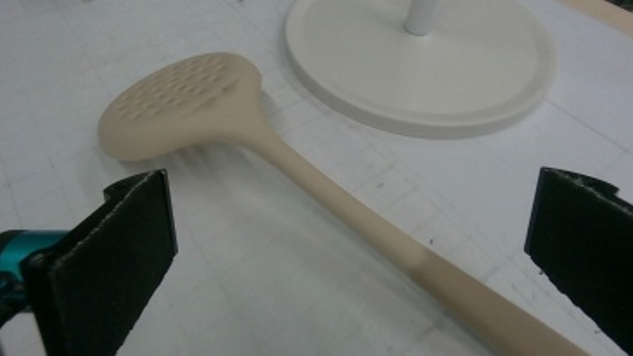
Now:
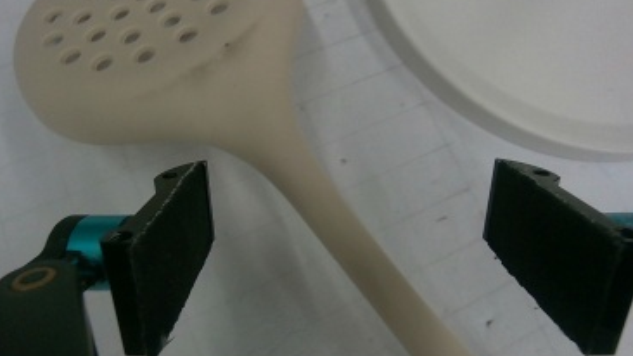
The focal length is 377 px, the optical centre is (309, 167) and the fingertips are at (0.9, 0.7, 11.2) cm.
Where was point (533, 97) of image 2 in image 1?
[415, 107]
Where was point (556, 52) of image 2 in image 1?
[422, 83]
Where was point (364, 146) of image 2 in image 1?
[318, 154]
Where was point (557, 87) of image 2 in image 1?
[428, 100]
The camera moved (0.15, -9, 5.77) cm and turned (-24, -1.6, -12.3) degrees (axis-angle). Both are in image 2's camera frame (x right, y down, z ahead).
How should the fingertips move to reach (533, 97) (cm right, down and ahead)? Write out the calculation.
Match in image 1: (415, 107)
Lens distortion: small
Corrected for the turn = (415, 107) rotated by (24, 1.6, 12.3) degrees = (476, -46)
Parallax in y = -46 - 97 = -143 px
Pixels from centre = -46 - 167 = -213 px
Depth = (focal length × move down - pixels from centre × move ahead) / parallax = (377 × (-9) - (-213) × 5.77) / (-143) = (-3393 - (-1229.01)) / (-143) = -2163.99 / (-143) = 15.1 cm
Right of the camera = (x - centre x) × depth / focal length = (533 - 309) × 15.1 / 377 = 9.0 cm
Down from the camera = (y - centre y) × depth / focal length = (97 - 167) × 15.1 / 377 = -2.8 cm
Offset = (right, down, depth) - fingertips = (9.0, -2.8, 15.1) - (0.9, 0.7, 11.2) = (8.1, -3.5, 3.9) cm
If I closed now, would that point be between the fingertips? no
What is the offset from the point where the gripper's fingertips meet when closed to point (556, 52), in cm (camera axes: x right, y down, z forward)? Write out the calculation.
Match in image 1: (422, 83)
Lens distortion: small
Corrected for the turn = (422, 83) rotated by (24, 1.6, 12.3) degrees = (495, -77)
Parallax in y = -77 - 52 = -129 px
Pixels from centre = -77 - 167 = -244 px
Depth = (focal length × move down - pixels from centre × move ahead) / parallax = (377 × (-9) - (-244) × 5.77) / (-129) = (-3393 - (-1407.88)) / (-129) = -1985.12 / (-129) = 15.4 cm
Right of the camera = (x - centre x) × depth / focal length = (556 - 309) × 15.4 / 377 = 10.1 cm
Down from the camera = (y - centre y) × depth / focal length = (52 - 167) × 15.4 / 377 = -4.7 cm
Offset = (right, down, depth) - fingertips = (10.1, -4.7, 15.4) - (0.9, 0.7, 11.2) = (9.2, -5.4, 4.2) cm
If I closed now, would that point be between the fingertips? no
